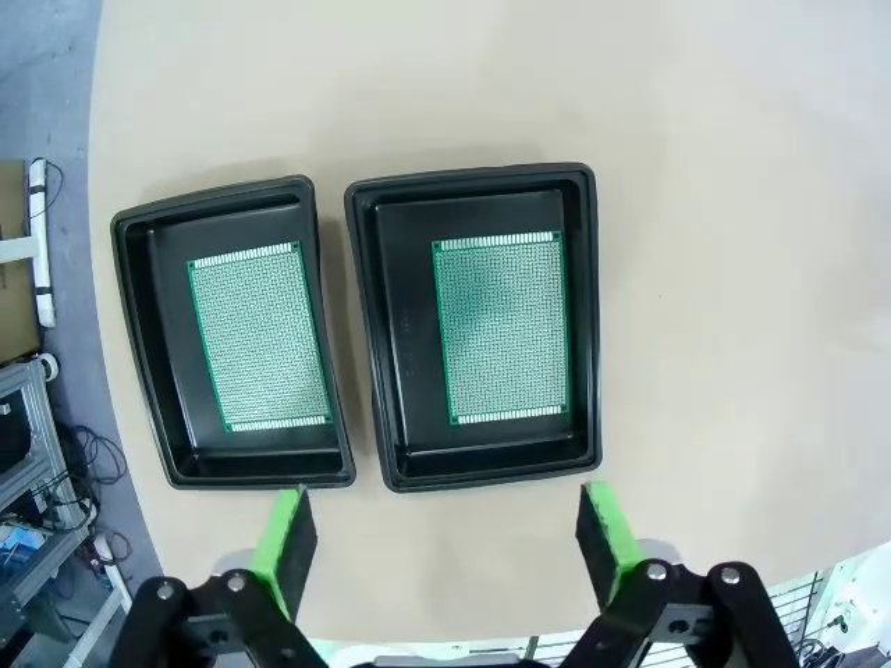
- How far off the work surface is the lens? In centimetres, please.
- The camera is at 30.6 centimetres.
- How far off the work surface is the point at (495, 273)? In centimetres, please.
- Its height is 0.0 centimetres.
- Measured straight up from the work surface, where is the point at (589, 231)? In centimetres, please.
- It's 3.2 centimetres up.
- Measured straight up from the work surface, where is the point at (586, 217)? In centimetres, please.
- Its height is 3.0 centimetres.
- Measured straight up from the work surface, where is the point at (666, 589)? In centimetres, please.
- It's 23.3 centimetres up.
